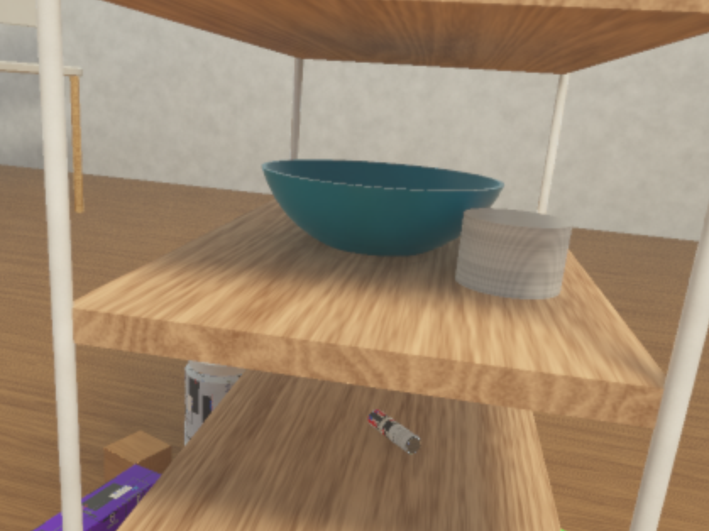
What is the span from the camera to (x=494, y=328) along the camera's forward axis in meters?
0.318

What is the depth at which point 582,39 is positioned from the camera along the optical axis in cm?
34.1

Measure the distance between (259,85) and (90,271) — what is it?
4.982 ft

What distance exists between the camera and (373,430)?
0.526 meters

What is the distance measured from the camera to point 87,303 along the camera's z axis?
303mm

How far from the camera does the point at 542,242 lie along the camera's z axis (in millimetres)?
366

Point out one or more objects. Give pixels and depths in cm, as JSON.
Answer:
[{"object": "battery", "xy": [395, 432], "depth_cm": 50.3}, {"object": "bowl", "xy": [378, 210], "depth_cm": 39.9}]

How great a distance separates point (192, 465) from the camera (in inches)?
17.73

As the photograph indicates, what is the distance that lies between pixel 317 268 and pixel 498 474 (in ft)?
0.692

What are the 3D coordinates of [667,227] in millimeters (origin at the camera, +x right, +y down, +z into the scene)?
(1173, -140, 2568)

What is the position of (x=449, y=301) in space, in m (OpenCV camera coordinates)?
(0.050, 0.020, 0.356)

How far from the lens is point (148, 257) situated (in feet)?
5.440

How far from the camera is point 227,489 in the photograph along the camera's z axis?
427mm
